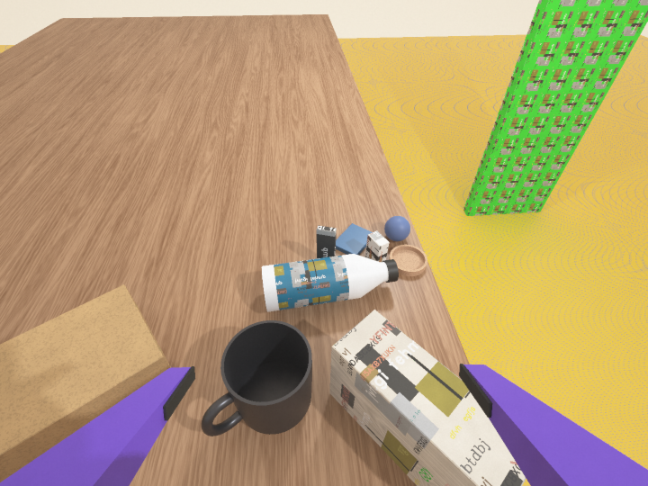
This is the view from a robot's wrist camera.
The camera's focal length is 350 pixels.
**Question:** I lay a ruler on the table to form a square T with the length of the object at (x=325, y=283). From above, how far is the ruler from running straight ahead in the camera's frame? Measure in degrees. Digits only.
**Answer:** 11

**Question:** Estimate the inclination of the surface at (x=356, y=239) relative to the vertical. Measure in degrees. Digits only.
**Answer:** 90

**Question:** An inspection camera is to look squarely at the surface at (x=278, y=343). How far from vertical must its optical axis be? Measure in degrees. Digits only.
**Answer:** 89

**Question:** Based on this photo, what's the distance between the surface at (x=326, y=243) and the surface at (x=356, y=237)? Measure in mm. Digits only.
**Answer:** 86

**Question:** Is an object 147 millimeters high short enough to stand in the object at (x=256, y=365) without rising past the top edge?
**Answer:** nope

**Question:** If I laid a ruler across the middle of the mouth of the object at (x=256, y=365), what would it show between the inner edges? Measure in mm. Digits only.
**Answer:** 79

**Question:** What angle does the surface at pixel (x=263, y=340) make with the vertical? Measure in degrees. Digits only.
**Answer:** 1

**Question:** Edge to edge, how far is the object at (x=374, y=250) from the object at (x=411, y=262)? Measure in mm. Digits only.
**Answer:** 8

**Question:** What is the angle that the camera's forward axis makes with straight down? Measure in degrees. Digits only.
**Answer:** 45

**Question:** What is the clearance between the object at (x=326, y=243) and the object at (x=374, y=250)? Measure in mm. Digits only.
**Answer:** 47

